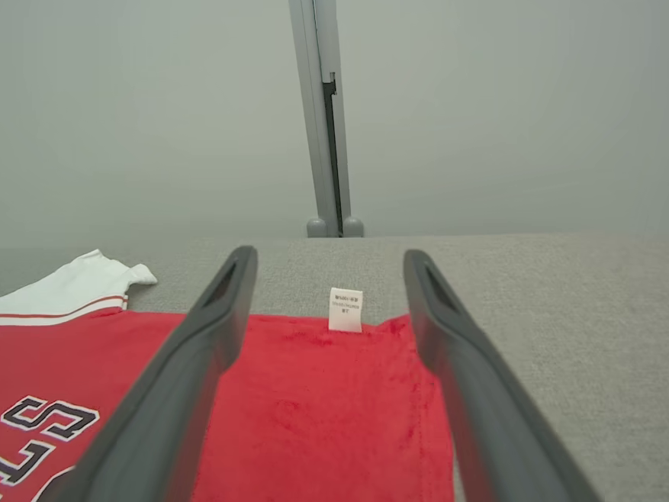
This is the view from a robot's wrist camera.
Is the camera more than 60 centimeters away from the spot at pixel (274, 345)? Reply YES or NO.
NO
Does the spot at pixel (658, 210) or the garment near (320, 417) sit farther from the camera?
the spot at pixel (658, 210)
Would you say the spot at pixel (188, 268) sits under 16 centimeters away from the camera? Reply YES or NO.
NO
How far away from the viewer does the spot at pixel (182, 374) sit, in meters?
0.068 meters
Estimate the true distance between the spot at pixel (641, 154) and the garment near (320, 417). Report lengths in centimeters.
65.1 centimeters
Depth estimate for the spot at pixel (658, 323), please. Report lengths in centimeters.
26.5 centimeters
